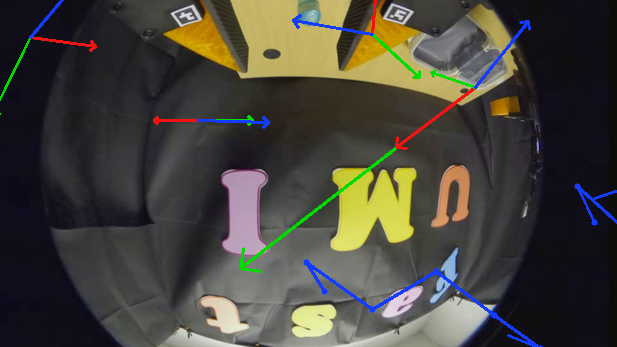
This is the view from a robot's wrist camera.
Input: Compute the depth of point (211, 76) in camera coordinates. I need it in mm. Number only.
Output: 706
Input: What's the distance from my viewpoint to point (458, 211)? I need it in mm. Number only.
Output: 816
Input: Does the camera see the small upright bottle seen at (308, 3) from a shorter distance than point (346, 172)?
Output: yep
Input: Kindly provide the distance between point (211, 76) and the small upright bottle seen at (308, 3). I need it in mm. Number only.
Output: 612
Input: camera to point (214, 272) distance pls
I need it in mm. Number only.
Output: 695
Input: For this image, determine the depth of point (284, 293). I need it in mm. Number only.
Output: 722
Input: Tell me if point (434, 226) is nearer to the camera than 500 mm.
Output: nope
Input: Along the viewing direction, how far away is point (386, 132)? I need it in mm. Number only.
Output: 764
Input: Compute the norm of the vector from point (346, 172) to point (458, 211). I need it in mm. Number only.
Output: 617
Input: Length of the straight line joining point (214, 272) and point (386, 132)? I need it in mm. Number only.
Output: 885
